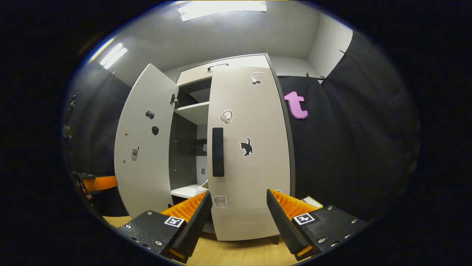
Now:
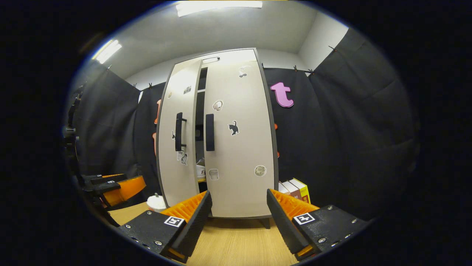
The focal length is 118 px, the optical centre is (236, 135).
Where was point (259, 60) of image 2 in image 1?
[271, 66]
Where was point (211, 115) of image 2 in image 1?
[220, 129]
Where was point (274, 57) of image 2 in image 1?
[284, 64]
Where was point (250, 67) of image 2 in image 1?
[263, 73]
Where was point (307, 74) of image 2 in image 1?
[320, 82]
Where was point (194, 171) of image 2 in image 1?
hidden
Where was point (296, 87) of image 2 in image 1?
[309, 96]
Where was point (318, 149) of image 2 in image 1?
[333, 162]
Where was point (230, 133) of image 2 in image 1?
[242, 153]
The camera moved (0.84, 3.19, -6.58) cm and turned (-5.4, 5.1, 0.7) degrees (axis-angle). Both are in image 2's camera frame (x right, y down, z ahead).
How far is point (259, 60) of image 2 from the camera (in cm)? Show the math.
In image 1: (271, 66)
Lens distortion: too large to triangulate
Depth ~ 49.4 cm
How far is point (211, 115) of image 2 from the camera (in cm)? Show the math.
In image 1: (220, 129)
Lens distortion: small
With the camera's turn undone = (220, 129) rotated by (5.4, -5.1, -0.7) degrees = (209, 118)
Shift in y = 118 - 115 = 3 px, too small to triangulate
Depth ~ 38.9 cm
